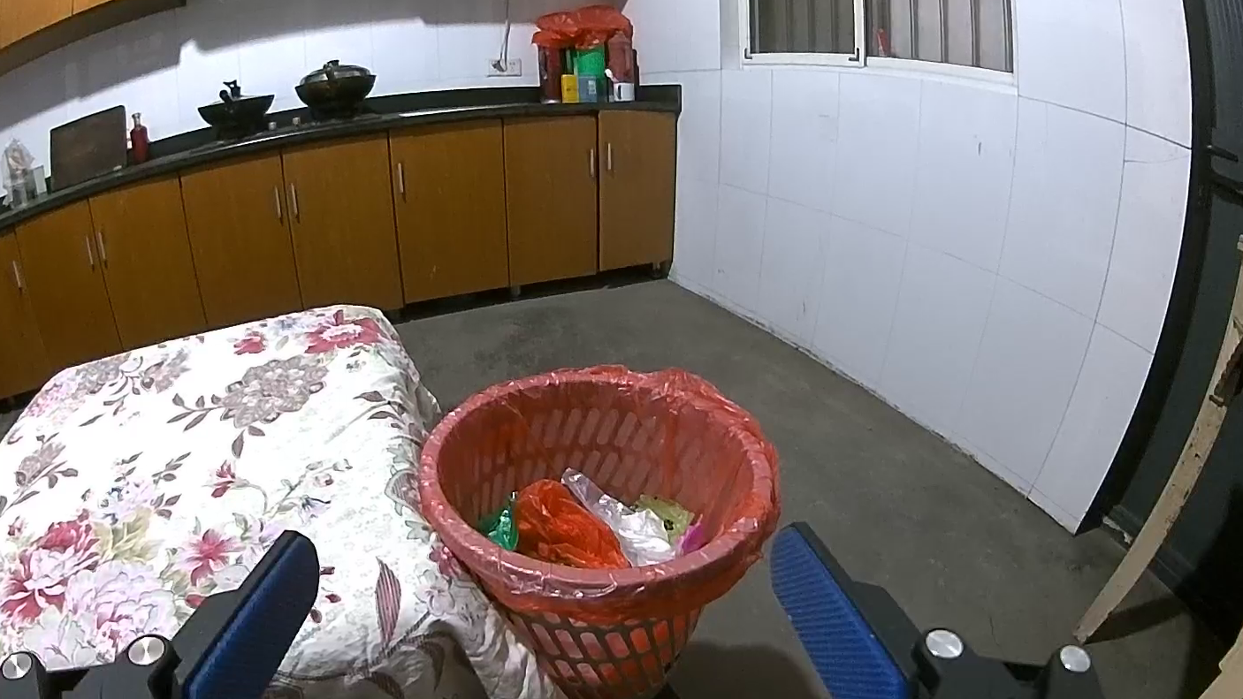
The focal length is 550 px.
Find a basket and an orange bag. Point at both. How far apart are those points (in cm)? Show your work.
Basket: pixel (500, 449), depth: about 51.7 cm
Orange bag: pixel (559, 528), depth: about 45.7 cm
Gap in the image plane: about 8.2 cm
Depth gap = 51.7 - 45.7 = 6.0 cm
Straight-line distance = sqrt(gap in the image plane^2 + depth gap^2) = sqrt(8.2^2 + 6.0^2) = 10.2 cm
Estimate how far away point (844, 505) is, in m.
1.037
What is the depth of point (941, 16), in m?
1.014
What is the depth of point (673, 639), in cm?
38.5
